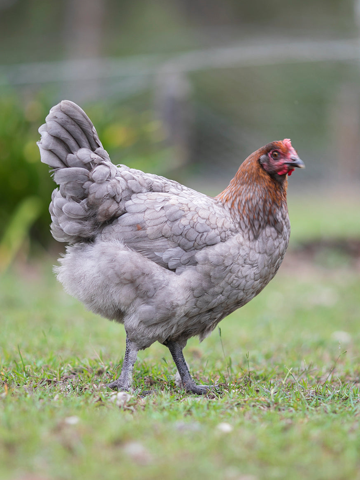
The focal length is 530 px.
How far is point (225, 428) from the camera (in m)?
2.246
